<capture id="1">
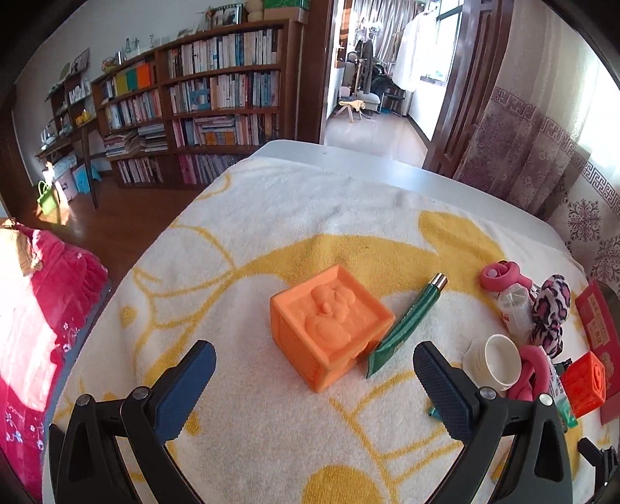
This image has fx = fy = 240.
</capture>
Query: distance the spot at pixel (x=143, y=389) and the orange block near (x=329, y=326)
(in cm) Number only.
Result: 9.6
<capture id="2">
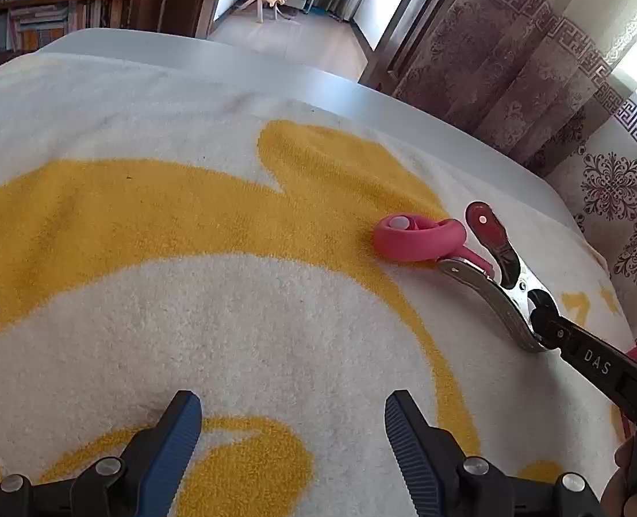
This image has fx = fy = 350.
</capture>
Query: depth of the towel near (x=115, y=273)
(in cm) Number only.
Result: 13.5
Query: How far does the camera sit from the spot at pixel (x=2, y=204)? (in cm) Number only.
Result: 12.9
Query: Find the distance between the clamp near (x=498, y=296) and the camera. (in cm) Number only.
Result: 20.1
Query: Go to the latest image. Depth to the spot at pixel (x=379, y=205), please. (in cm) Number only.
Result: 23.6
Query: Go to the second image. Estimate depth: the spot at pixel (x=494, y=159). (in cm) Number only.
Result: 44.2
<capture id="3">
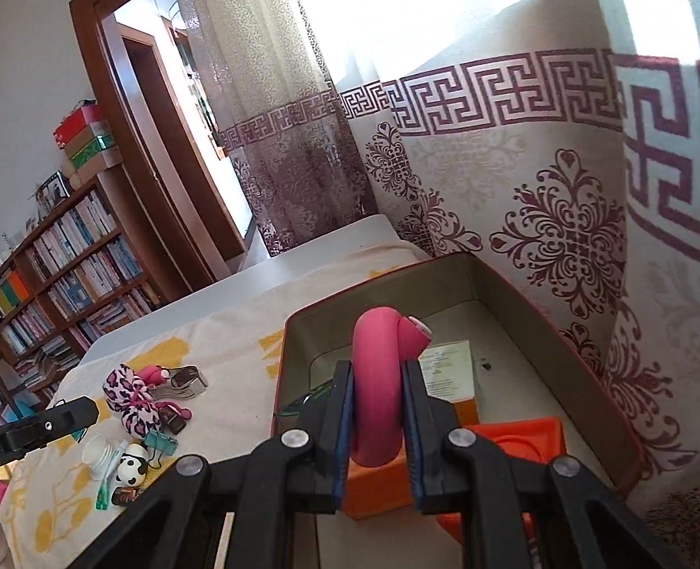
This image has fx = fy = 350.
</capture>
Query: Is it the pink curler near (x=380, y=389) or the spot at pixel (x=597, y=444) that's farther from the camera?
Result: spot at pixel (x=597, y=444)
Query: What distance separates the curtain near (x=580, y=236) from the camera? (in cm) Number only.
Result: 21.4
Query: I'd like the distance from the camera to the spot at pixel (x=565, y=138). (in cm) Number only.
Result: 18.2
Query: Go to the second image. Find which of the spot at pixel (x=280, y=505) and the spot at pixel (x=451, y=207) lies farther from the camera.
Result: spot at pixel (x=451, y=207)
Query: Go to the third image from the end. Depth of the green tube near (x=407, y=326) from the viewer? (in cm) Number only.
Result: 16.7
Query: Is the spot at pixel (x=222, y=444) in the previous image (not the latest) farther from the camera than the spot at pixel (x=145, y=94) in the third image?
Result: No
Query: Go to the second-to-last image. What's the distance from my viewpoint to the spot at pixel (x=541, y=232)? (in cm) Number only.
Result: 33.9
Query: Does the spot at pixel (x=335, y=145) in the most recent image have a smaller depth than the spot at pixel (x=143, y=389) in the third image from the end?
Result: No
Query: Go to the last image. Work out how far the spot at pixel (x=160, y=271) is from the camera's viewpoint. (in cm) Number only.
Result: 146.9
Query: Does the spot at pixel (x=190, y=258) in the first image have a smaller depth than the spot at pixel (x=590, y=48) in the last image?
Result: No
